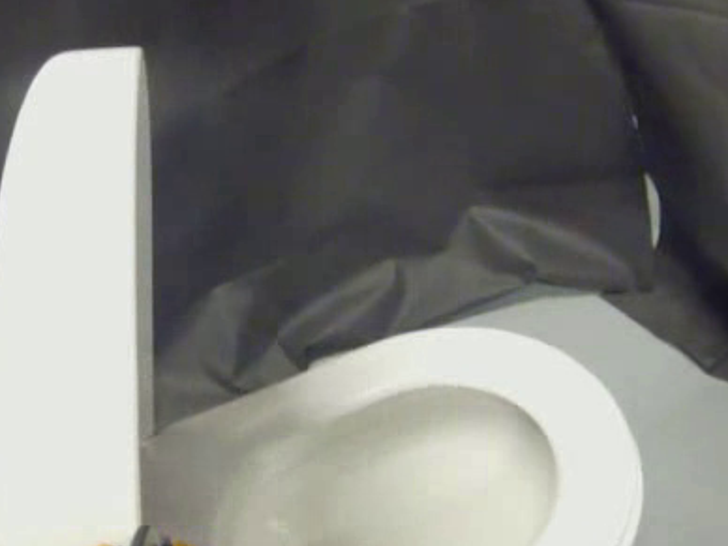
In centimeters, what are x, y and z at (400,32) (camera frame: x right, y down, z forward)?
(9.1, -44.7, 93.3)

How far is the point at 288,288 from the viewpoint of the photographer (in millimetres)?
1140

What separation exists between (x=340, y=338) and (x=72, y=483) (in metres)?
1.056

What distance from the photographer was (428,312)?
3.909 feet

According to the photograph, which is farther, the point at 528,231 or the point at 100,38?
the point at 528,231

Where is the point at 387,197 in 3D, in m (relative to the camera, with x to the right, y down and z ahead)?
(0.048, -0.157, 1.117)

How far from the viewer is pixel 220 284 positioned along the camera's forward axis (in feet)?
3.487

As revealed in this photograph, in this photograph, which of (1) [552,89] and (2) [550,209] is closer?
(1) [552,89]

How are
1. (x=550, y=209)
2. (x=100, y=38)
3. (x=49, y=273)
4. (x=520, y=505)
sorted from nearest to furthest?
1. (x=49, y=273)
2. (x=520, y=505)
3. (x=100, y=38)
4. (x=550, y=209)

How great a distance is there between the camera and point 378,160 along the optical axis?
107.0 cm

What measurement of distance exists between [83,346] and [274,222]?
3.046 feet

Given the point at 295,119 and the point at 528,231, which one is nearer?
the point at 295,119

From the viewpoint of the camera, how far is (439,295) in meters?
1.203

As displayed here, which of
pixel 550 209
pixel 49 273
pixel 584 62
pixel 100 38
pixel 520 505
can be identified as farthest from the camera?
pixel 550 209

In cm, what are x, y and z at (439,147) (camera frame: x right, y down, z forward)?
(15.0, -25.6, 107.9)

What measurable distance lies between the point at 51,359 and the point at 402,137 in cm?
99.0

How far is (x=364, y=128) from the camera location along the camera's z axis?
1026mm

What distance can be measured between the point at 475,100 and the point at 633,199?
1.226 feet

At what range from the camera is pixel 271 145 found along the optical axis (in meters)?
0.965

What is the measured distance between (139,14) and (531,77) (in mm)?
623

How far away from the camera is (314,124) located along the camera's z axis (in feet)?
3.222

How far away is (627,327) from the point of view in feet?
3.366

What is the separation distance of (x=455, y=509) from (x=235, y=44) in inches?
30.11
